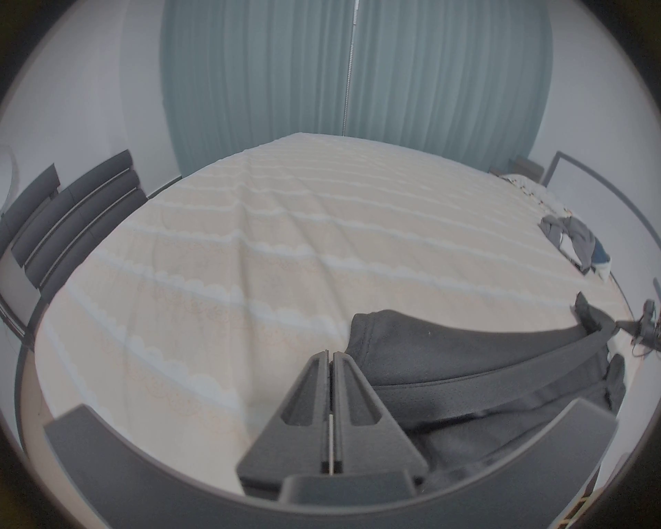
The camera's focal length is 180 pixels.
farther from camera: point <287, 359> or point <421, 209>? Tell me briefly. I think point <421, 209>.
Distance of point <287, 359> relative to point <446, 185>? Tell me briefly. Around 57.0cm, point to point.
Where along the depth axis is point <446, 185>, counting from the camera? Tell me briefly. Approximately 43.5cm.
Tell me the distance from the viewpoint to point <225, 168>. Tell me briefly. Approximately 41.1cm.
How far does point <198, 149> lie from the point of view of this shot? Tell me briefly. Approximately 139.3cm.
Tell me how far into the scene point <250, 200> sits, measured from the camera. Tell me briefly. The camera is 27.7cm from point <250, 200>.
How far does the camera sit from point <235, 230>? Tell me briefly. Its depth is about 21.2cm.
